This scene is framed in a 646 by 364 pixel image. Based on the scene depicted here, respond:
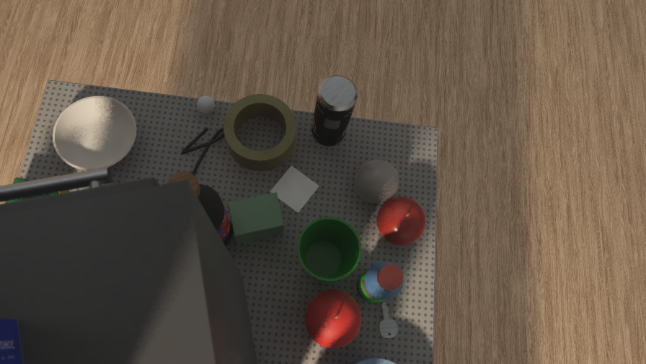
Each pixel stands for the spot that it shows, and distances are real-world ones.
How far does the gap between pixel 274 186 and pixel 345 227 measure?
0.479 ft

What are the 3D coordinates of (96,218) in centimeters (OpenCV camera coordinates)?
(-11.9, 1.9, 25.7)

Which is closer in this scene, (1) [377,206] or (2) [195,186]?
(2) [195,186]

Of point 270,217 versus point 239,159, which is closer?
point 270,217

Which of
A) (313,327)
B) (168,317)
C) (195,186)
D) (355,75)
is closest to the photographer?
(168,317)

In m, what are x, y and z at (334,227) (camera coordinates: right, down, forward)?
(0.015, 0.062, 0.662)

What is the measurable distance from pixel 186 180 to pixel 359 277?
0.468 m

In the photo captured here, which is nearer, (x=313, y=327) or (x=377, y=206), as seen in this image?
(x=313, y=327)

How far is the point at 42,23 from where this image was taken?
176.7cm

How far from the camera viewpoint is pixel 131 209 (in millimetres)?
260

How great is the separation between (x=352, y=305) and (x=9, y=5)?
1.824 m

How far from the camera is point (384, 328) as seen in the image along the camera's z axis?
0.687m

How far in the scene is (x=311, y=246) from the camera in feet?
2.333

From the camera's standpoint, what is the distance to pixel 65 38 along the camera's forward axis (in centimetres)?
175.7

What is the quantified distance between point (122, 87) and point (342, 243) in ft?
4.382

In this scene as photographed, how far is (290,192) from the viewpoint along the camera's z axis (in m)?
0.732

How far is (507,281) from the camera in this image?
1639 millimetres

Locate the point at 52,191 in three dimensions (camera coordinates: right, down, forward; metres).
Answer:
(-0.186, 0.006, 0.337)

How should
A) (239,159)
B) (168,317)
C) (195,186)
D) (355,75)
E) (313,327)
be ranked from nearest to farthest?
(168,317), (195,186), (313,327), (239,159), (355,75)

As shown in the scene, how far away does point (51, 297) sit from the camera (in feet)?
0.800

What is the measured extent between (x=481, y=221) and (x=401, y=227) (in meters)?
1.114

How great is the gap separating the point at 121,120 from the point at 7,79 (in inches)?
49.75

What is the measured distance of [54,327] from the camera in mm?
240
